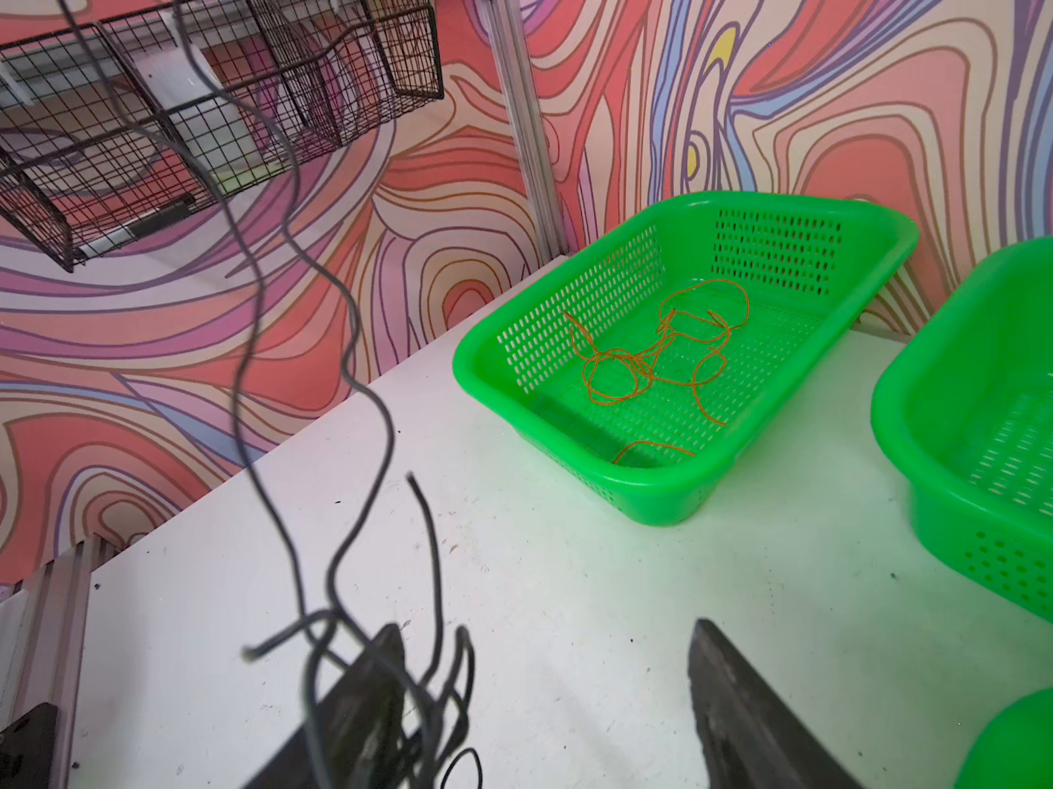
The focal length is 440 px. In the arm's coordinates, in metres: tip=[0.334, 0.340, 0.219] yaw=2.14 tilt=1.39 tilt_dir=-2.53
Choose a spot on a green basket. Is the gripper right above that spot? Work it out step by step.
Green basket: at (1036, 401)
Spot straight below the gripper: below the image
Gap right in the image ≈ 0.335 m
Gap up in the image ≈ 0.207 m
Image right, in the arm's axes = (cos(yaw), sin(yaw)) = (cos(2.14), sin(2.14)) = (-0.539, 0.842)
Image up, in the arm's axes = (-sin(yaw), cos(yaw)) = (-0.842, -0.539)
Move = gap right × image right + gap up × image up = 0.335 × (-0.539, 0.842) + 0.207 × (-0.842, -0.539) = (-0.355, 0.170) m
New position = tip + move = (0.334, 0.340) + (-0.355, 0.170) = (-0.021, 0.510) m
Distance to move = √((-0.355)² + 0.170²) = 0.394 m
Lined up (within 0.02 m)? 0.394 ≥ 0.02, so no
